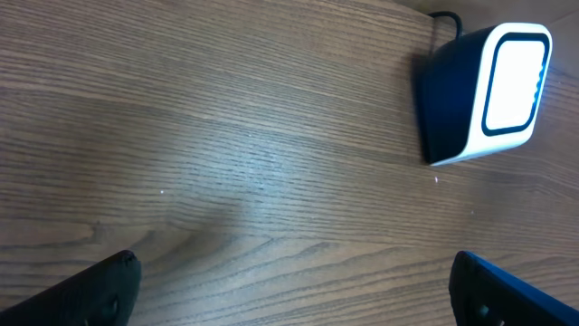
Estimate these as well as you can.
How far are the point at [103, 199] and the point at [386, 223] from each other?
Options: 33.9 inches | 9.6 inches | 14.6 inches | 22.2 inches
9.6 inches
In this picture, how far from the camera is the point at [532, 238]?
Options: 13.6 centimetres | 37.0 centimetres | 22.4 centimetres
37.0 centimetres
